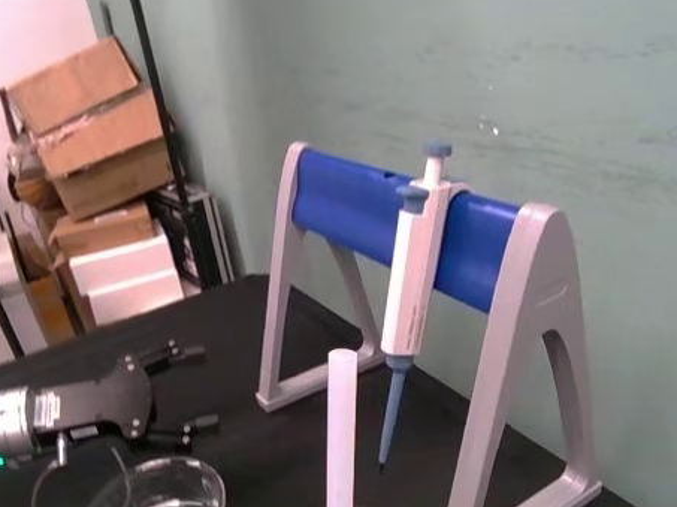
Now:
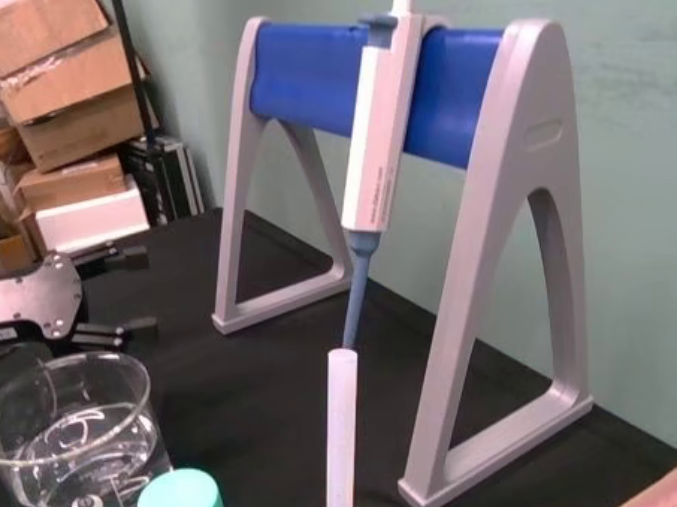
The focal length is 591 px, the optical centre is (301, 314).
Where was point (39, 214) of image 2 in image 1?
[72, 261]
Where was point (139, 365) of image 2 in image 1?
[214, 473]
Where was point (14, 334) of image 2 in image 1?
[95, 431]
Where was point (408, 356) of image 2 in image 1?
[435, 436]
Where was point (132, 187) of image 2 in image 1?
[159, 233]
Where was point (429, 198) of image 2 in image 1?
hidden
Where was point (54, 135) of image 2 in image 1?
[87, 186]
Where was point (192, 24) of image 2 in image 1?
[218, 85]
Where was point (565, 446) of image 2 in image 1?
out of view
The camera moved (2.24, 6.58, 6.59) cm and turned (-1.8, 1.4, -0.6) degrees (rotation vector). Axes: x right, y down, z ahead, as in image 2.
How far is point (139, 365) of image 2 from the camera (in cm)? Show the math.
Same point in image 1: (214, 473)
Lens distortion: small
Without the rotation = (214, 473) rotated by (1.8, -1.4, 0.6) degrees = (198, 453)
Disparity in y = 453 - 365 = 88 px
Pixels from centre = 453 - 314 = 139 px
Depth = (focal length * move down - pixels from centre * move ahead) / disparity = (591 * 6.58 - 139 * 6.59) / 88 = (3888.78 - 916.01) / 88 = 2972.77 / 88 = 33.8 cm
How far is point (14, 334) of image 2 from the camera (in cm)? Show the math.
Same point in image 1: (95, 431)
Lens distortion: small
Without the rotation = (95, 431) rotated by (1.8, -1.4, 0.6) degrees = (79, 411)
Disparity in y = 411 - 334 = 77 px
Pixels from centre = 411 - 314 = 97 px
Depth = (focal length * move down - pixels from centre * move ahead) / disparity = (591 * 6.58 - 97 * 6.59) / 77 = (3888.78 - 639.23) / 77 = 3249.55 / 77 = 42.2 cm
